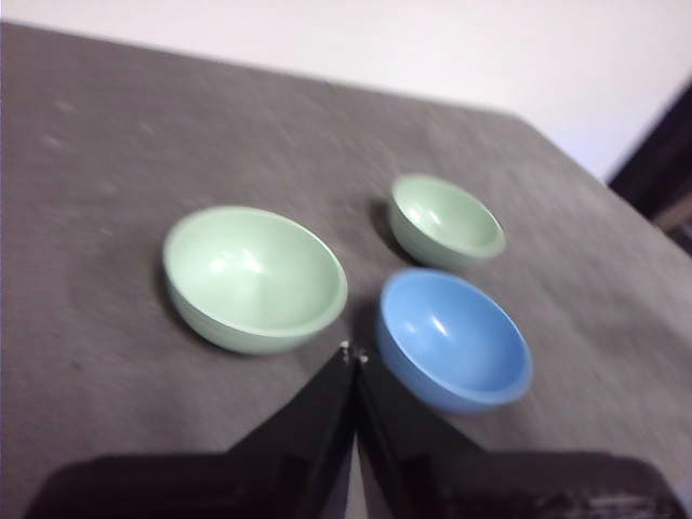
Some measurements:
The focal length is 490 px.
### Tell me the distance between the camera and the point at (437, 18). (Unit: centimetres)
I'd say 84.0 cm.

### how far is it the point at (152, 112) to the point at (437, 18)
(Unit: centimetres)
The distance is about 52.0 cm.

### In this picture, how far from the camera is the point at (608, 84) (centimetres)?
Approximately 114.2 cm.

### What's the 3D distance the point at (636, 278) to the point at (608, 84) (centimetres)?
It's about 60.3 cm.

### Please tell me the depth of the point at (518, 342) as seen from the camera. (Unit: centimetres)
43.2 cm or so.

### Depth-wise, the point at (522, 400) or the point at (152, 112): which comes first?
The point at (522, 400) is the nearer one.

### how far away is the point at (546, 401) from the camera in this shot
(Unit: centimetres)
I'd say 47.3 cm.

